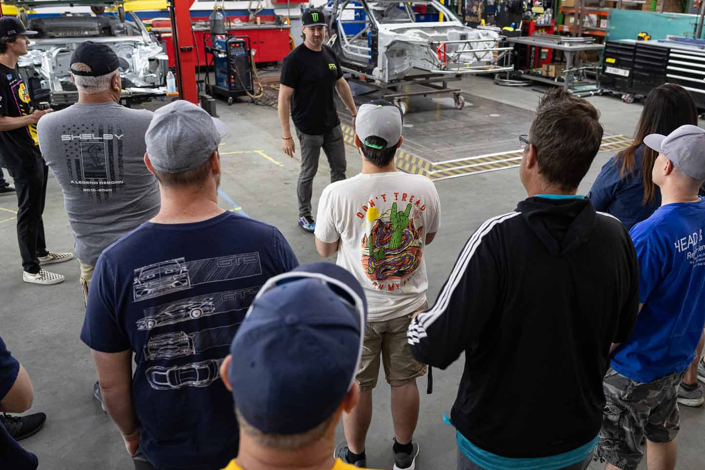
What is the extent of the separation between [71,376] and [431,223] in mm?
2696

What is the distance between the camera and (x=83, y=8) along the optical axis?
1430 centimetres

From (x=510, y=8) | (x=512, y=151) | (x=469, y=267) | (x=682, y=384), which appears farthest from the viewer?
(x=510, y=8)

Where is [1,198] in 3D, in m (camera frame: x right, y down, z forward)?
(-4.04, -0.42, 7.43)

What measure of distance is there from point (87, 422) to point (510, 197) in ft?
16.4

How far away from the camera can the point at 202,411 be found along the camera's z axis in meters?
1.93

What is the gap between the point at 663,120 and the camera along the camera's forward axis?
2757 millimetres

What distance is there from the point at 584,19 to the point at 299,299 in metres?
15.1

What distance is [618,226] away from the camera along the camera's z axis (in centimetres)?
189

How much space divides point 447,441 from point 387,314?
3.43 ft

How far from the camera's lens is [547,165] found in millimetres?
1816

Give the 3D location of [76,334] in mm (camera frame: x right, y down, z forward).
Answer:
(-1993, 723, 4619)

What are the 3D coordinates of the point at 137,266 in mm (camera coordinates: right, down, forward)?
(-617, 90, 1825)

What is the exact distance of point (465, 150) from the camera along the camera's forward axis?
888 centimetres

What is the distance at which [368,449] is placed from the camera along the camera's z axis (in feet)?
11.2

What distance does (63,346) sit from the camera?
4.46 meters

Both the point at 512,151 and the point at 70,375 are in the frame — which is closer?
the point at 70,375

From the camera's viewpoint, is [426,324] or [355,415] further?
[355,415]

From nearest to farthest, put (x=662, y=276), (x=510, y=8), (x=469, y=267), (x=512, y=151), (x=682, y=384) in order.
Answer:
1. (x=469, y=267)
2. (x=662, y=276)
3. (x=682, y=384)
4. (x=512, y=151)
5. (x=510, y=8)

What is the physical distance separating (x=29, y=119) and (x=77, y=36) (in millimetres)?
4687

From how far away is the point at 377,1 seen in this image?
11.5m

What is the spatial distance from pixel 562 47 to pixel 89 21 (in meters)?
8.40

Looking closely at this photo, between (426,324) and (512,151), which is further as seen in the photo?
(512,151)
